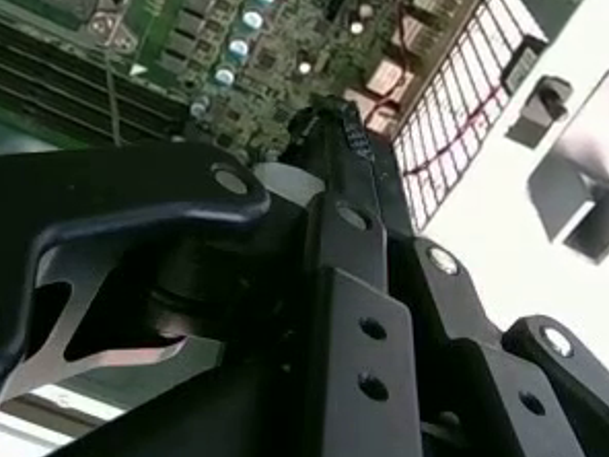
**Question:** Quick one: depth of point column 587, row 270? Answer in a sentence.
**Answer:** In camera coordinates, point column 587, row 270 has a depth of 0.439 m.

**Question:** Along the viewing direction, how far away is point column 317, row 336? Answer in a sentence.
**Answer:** Point column 317, row 336 sits 0.090 m from the camera.

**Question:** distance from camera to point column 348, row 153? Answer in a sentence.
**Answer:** From where the picture was taken, point column 348, row 153 is about 0.151 m away.

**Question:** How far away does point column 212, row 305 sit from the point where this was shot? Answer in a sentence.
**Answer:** Point column 212, row 305 sits 0.112 m from the camera.

